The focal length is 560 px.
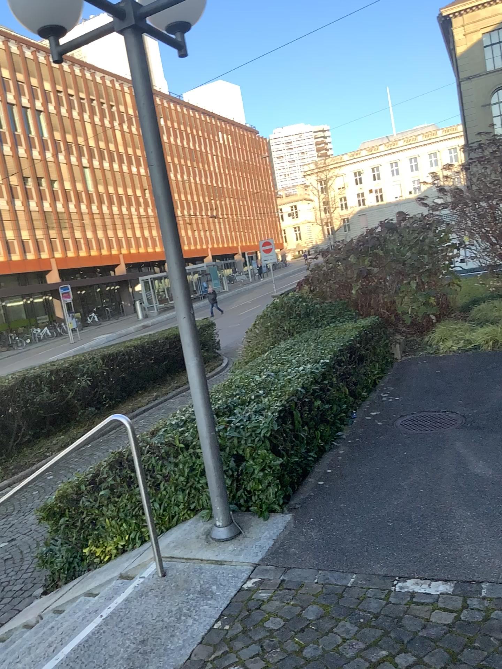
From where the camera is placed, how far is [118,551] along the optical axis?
163 inches

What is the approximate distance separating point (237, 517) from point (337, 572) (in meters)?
0.93

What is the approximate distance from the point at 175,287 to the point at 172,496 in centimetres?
163

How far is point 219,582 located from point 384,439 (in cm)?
241

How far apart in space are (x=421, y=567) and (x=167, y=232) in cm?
234

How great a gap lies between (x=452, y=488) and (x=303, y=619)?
1599mm

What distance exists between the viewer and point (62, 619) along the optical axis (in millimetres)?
3195

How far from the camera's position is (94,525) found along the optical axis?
14.8ft

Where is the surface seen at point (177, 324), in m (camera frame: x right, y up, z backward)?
(-0.45, 0.02, -3.45)

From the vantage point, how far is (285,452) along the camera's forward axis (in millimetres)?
4414

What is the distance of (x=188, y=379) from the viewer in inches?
139

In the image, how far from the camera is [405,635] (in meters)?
2.34

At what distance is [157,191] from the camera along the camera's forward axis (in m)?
3.36

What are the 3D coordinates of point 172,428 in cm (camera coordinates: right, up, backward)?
(-62, -81, -445)

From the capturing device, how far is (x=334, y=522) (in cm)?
347

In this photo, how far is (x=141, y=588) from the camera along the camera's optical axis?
312cm

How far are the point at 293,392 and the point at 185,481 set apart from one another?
120 centimetres

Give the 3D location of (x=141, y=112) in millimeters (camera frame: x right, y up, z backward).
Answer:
(-627, 1240, -3211)
